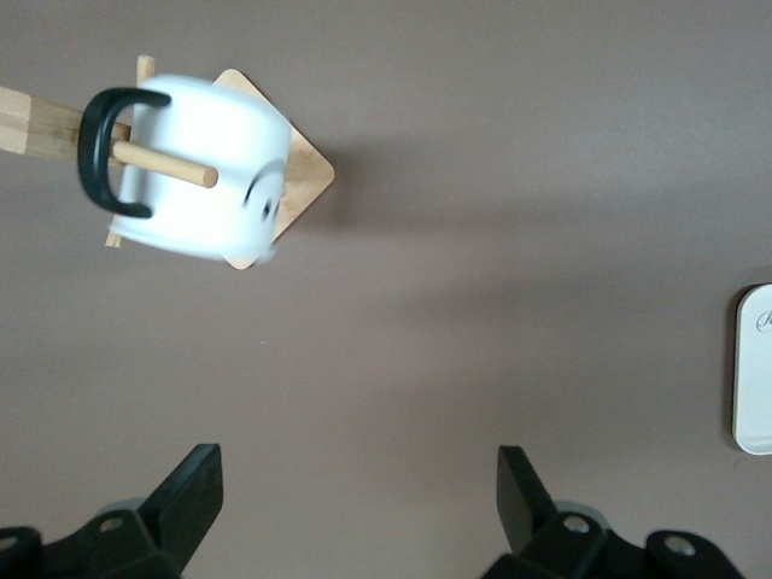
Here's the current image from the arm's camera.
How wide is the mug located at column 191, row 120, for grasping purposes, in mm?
102 mm.

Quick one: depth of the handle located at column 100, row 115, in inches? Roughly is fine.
8 in.

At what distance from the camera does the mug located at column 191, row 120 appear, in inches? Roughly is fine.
9 in.

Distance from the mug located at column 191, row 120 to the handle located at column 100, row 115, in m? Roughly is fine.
0.04 m.

